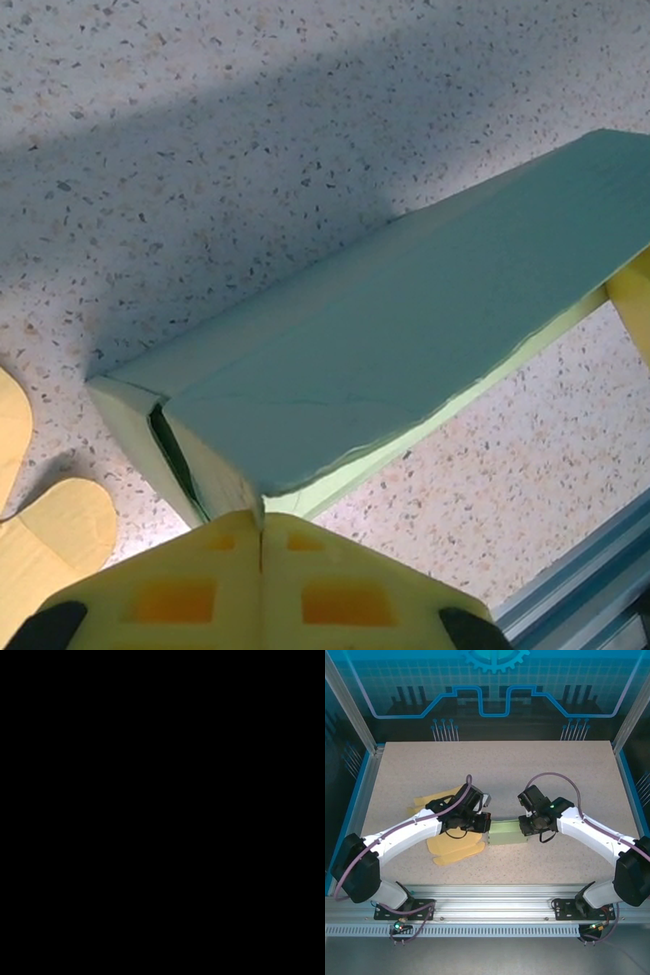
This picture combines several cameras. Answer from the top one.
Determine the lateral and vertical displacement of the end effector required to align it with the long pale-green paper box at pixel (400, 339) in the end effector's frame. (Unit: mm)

right: 28mm, then up: 20mm

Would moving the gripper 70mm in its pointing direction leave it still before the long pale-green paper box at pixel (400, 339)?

no

